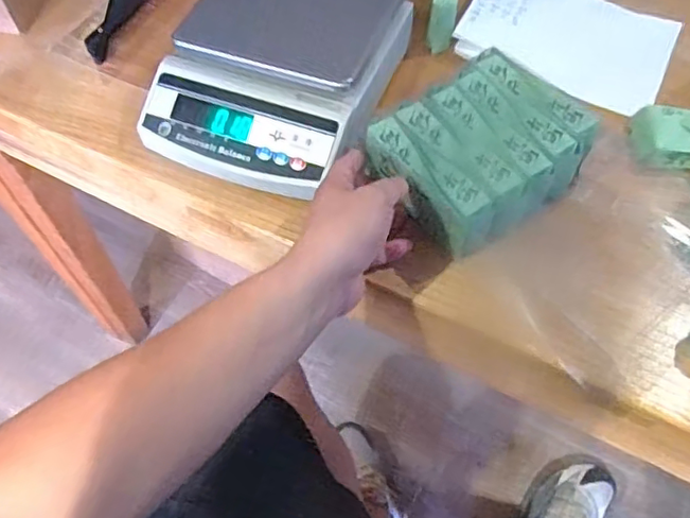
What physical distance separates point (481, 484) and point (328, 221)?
0.859 meters

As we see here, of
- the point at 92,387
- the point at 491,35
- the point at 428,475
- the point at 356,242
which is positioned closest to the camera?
the point at 92,387

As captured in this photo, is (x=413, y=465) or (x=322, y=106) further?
(x=413, y=465)

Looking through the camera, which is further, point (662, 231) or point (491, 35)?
point (491, 35)

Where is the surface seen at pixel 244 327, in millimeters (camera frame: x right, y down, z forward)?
(-62, 42, 383)

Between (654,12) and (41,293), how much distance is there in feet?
3.993

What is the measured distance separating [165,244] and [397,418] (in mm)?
610

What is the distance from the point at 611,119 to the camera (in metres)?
0.612

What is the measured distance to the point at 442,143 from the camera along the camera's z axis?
1.744 ft

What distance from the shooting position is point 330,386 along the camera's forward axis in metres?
1.205

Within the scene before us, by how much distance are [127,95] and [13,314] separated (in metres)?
0.829

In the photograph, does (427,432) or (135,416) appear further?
(427,432)

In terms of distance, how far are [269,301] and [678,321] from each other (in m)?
0.333

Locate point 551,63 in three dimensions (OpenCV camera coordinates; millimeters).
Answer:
(217, -205, 648)

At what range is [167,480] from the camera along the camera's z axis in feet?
1.194

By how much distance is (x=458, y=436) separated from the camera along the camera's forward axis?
116.9cm

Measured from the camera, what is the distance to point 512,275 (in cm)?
50.5

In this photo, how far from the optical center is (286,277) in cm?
39.7

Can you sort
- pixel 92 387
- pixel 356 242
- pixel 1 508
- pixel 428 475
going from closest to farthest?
pixel 1 508
pixel 92 387
pixel 356 242
pixel 428 475

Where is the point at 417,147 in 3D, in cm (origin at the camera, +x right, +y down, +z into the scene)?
(6.2, -9.6, 52.9)

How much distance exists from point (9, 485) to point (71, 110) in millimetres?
432

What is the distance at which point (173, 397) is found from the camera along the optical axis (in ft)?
1.177

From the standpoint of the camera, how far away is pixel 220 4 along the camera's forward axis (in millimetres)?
602
